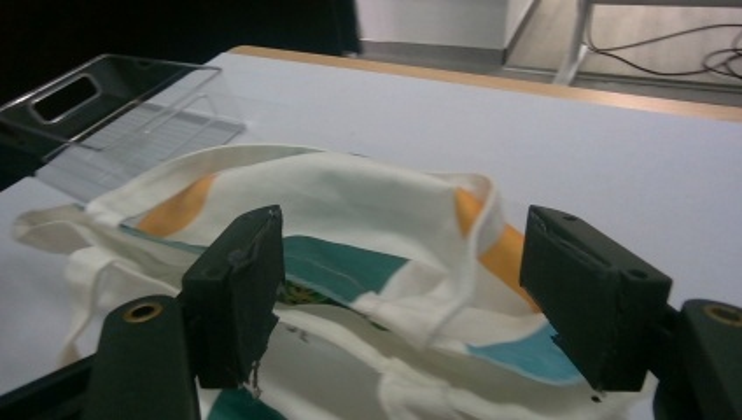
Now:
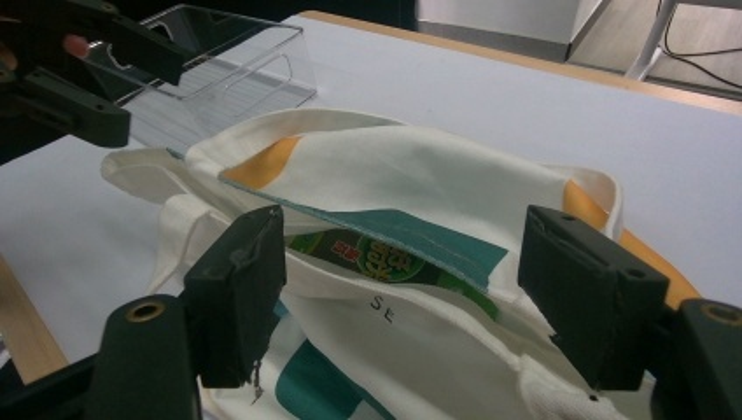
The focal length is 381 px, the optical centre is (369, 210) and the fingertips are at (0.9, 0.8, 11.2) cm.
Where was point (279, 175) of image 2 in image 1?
[198, 214]
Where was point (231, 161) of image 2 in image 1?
[138, 209]
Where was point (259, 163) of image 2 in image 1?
[178, 205]
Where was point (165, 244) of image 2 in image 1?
[73, 297]
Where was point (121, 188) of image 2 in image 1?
[35, 246]
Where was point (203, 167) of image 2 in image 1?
[104, 219]
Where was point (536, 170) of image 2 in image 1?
[427, 181]
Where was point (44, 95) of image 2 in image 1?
out of view
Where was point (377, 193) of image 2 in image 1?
[294, 220]
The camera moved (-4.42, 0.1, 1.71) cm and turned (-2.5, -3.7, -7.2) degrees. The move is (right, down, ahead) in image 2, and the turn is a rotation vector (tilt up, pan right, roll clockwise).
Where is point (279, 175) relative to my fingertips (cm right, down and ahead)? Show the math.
In image 1: (198, 214)
Lens distortion: small
Corrected for the turn = (198, 214) rotated by (2.5, 3.7, 7.2) degrees = (228, 178)
Shift in x = 228 - 279 = -51 px
Pixels from centre = 228 - 369 = -141 px
Depth = (focal length * move right - pixels from centre * move ahead) / shift = (381 * (-4.42) - (-141) * 1.71) / (-51) = (-1684.02 - (-241.11)) / (-51) = -1442.91 / (-51) = 28.3 cm
Right of the camera = (x - centre x) * depth / focal length = (279 - 369) * 28.3 / 381 = -6.7 cm
Down from the camera = (y - centre y) * depth / focal length = (175 - 210) * 28.3 / 381 = -2.6 cm
From the fingertips = (right, down, depth) - fingertips = (-6.7, -2.6, 28.3) - (0.9, 0.8, 11.2) = (-7.6, -3.4, 17.1) cm
Between the fingers? no
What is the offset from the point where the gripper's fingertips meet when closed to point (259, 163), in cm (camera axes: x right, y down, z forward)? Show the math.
In image 1: (178, 205)
Lens distortion: small
Corrected for the turn = (178, 205) rotated by (2.5, 3.7, 7.2) degrees = (210, 167)
Shift in x = 210 - 259 = -49 px
Pixels from centre = 210 - 369 = -159 px
Depth = (focal length * move right - pixels from centre * move ahead) / shift = (381 * (-4.42) - (-159) * 1.71) / (-49) = (-1684.02 - (-271.89)) / (-49) = -1412.13 / (-49) = 28.8 cm
Right of the camera = (x - centre x) * depth / focal length = (259 - 369) * 28.8 / 381 = -8.3 cm
Down from the camera = (y - centre y) * depth / focal length = (163 - 210) * 28.8 / 381 = -3.6 cm
From the fingertips = (right, down, depth) - fingertips = (-8.3, -3.6, 28.8) - (0.9, 0.8, 11.2) = (-9.2, -4.4, 17.6) cm
Between the fingers? no
